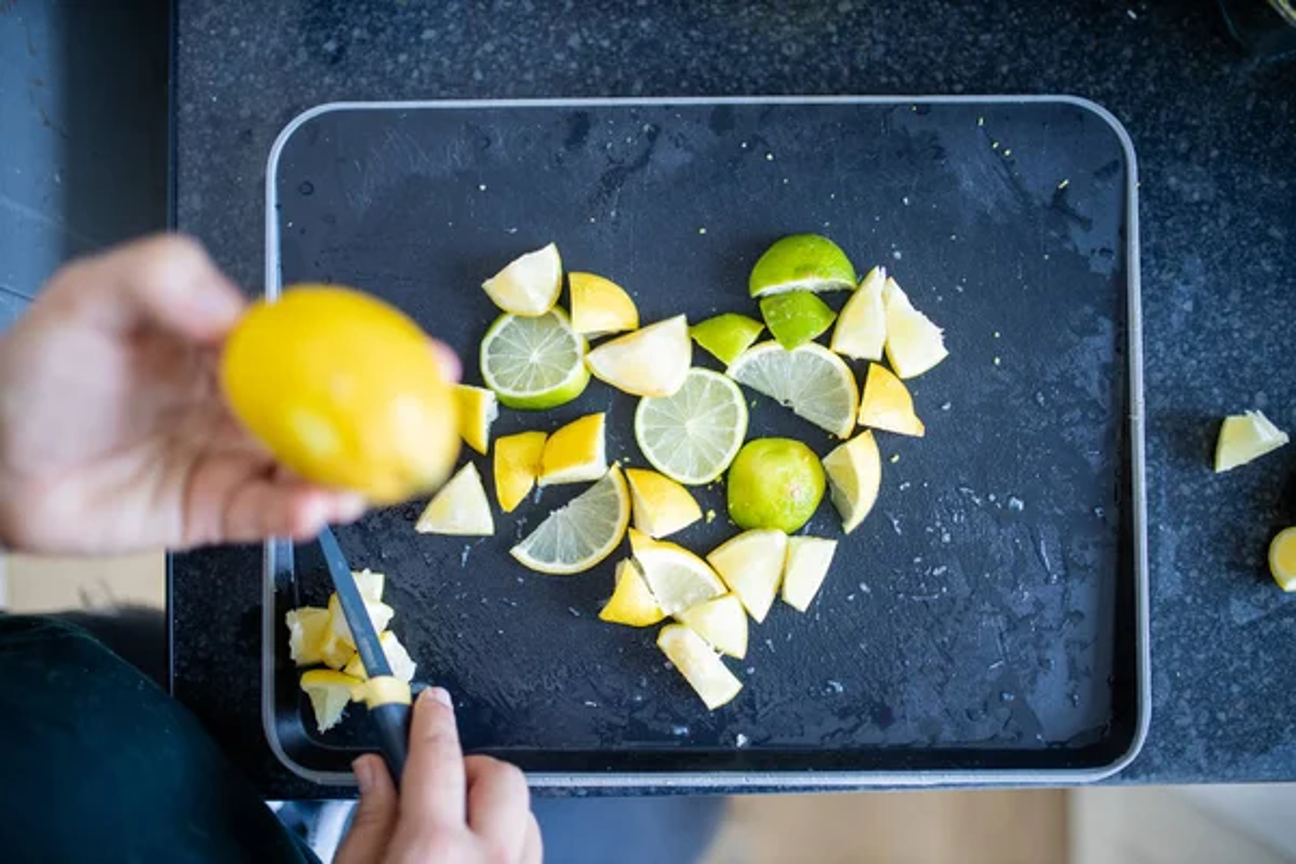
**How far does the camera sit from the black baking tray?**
29.1 inches

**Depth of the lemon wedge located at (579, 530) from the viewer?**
28.9 inches

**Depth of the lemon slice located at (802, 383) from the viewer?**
28.8 inches

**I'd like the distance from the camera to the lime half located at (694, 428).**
28.7 inches

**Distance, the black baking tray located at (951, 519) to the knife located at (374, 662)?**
10.4 inches

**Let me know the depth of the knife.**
26.9 inches

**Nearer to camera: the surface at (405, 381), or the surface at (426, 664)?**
the surface at (405, 381)

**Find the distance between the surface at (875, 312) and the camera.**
28.7 inches

